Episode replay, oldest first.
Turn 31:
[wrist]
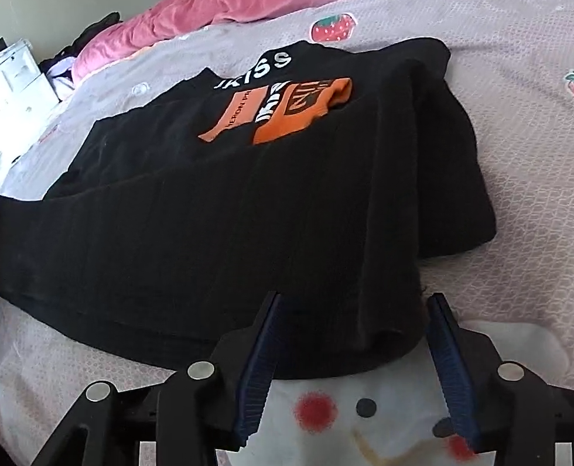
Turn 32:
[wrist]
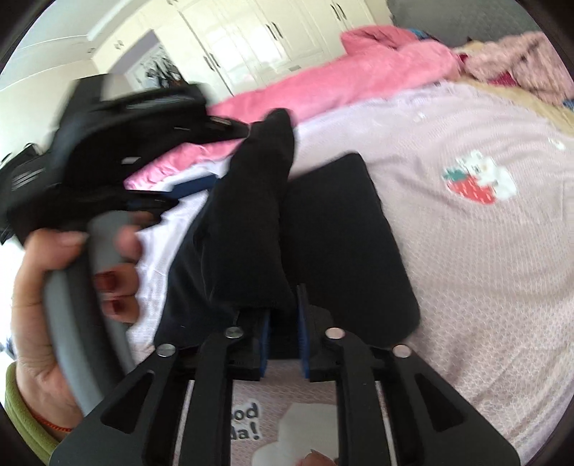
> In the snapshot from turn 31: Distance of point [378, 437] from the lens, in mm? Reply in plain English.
Point [378, 437] sits about 107 millimeters away.
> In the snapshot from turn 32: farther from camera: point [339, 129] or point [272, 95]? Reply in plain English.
Point [272, 95] is more distant.
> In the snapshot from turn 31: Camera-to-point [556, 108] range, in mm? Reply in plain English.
It's 175 millimeters away.
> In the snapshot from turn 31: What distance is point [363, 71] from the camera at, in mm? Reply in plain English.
It's about 255 millimeters away.
